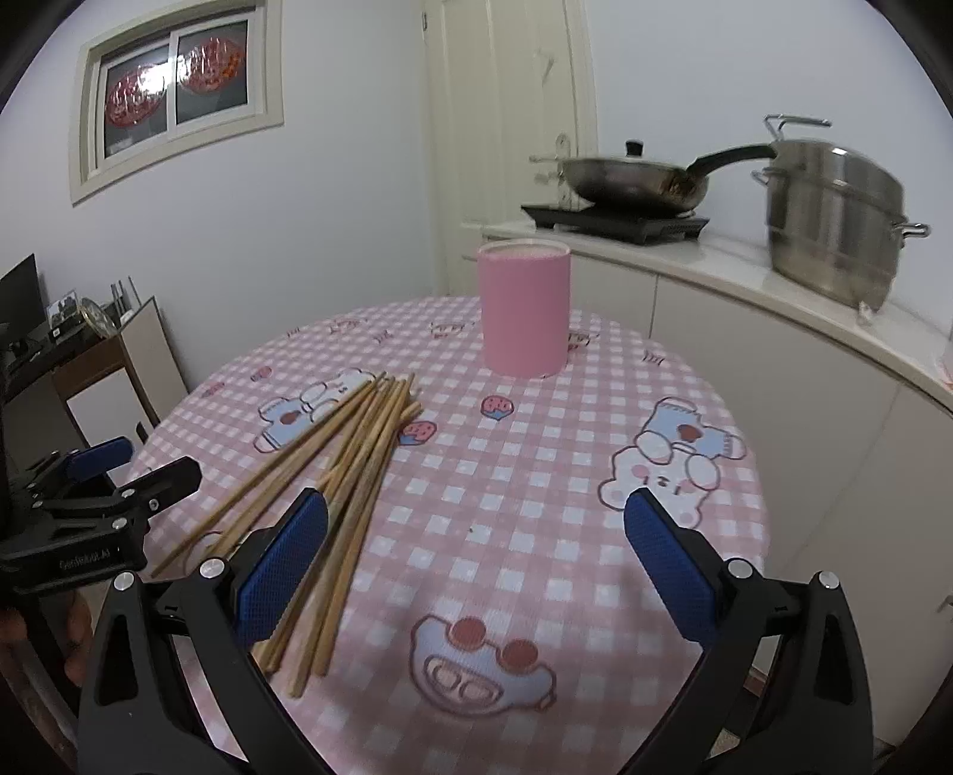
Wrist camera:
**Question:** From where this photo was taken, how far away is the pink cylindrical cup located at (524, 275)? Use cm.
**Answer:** 27.2cm.

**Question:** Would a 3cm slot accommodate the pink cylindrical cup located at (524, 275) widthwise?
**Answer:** No.

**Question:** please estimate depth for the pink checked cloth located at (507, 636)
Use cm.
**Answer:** 13.6cm.

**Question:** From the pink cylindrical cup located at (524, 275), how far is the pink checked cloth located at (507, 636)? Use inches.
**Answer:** 9.4in.

